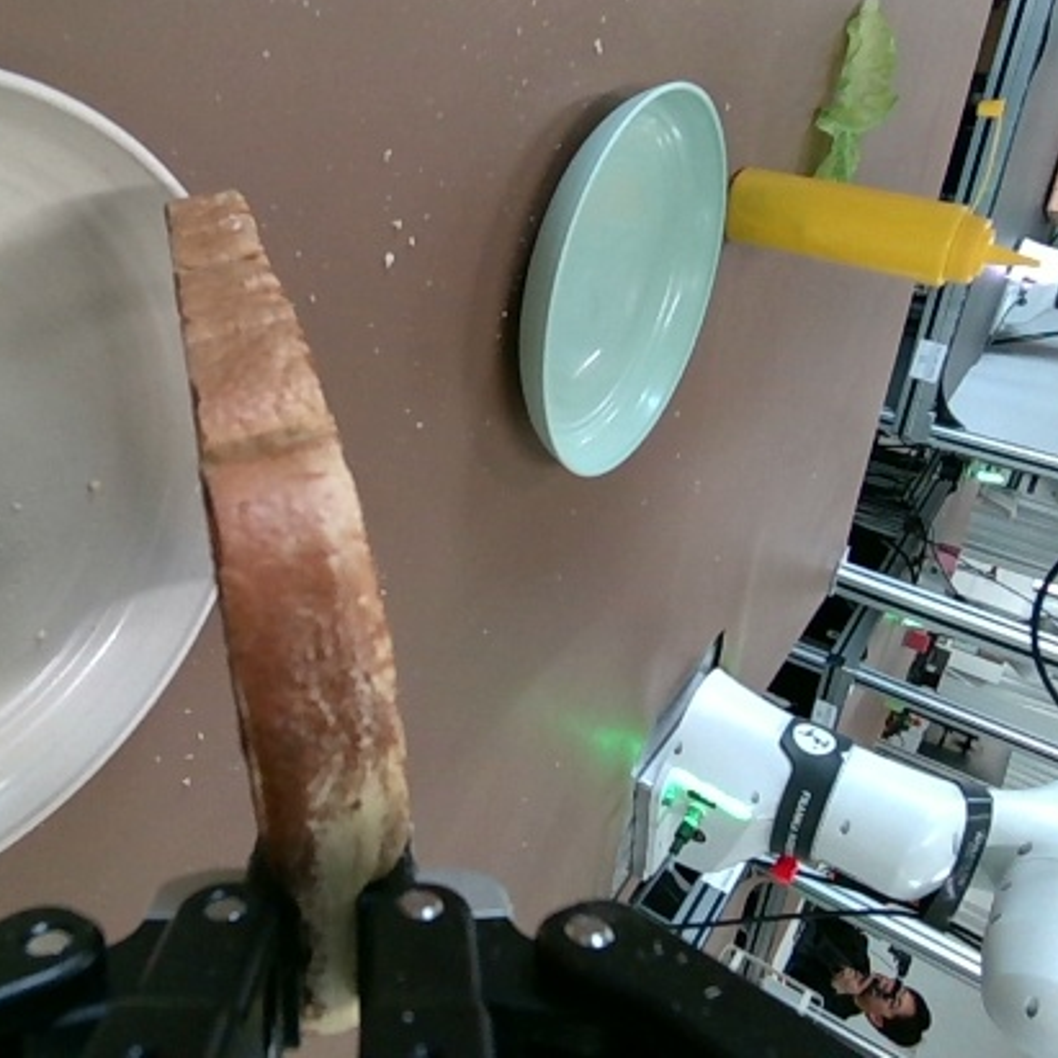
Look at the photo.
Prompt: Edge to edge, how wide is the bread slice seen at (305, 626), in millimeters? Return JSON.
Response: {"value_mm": 17}

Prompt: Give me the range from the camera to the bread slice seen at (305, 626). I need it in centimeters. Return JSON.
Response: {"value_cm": 10.6}

